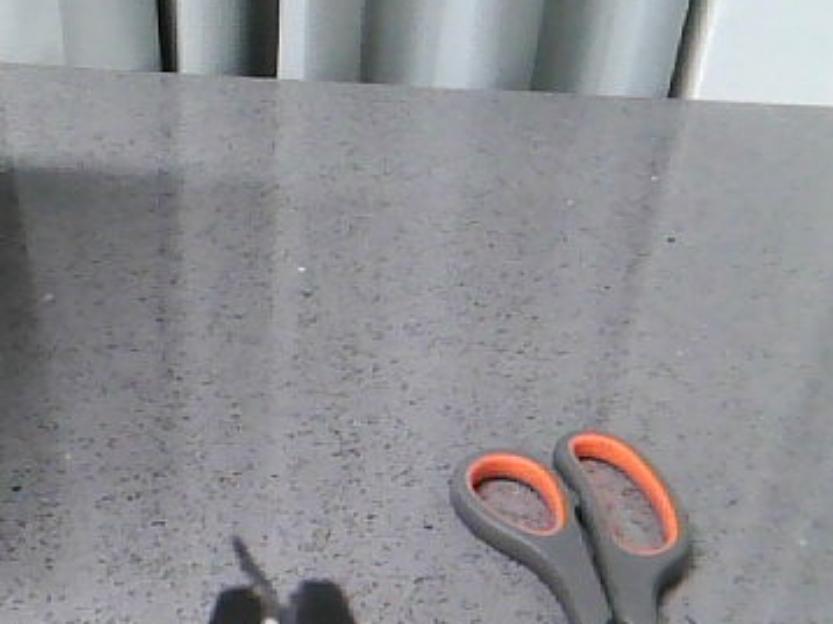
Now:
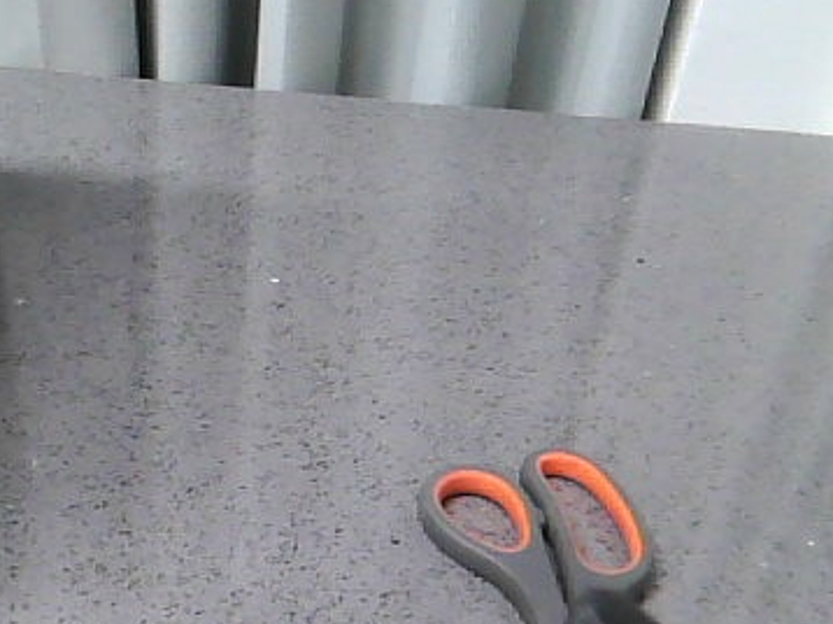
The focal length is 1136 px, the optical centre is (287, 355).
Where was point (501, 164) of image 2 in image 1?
[526, 146]
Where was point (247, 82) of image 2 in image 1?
[269, 72]
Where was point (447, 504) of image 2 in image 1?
[480, 488]
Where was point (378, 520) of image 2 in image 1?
[410, 505]
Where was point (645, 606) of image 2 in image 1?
[682, 587]
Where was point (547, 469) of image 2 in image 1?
[580, 451]
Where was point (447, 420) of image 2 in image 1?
[478, 404]
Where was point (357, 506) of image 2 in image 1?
[389, 492]
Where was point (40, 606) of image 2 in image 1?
[76, 597]
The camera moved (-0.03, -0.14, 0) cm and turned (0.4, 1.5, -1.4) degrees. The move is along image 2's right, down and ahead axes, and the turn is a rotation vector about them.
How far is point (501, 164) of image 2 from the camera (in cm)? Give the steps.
Same point in image 1: (526, 146)
Lens distortion: small
With the camera's turn undone = (526, 146) rotated by (-0.4, -1.5, 1.4) degrees = (500, 161)
Parallax in y = 161 - 164 = -3 px, too small to triangulate
Estimated depth ≈ 67.2 cm
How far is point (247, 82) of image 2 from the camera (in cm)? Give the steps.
Same point in image 1: (269, 72)
Lens distortion: small
With the camera's turn undone = (269, 72) rotated by (-0.4, -1.5, 1.4) degrees = (246, 80)
Parallax in y = 80 - 82 = -2 px, too small to triangulate
Estimated depth ≈ 76.0 cm
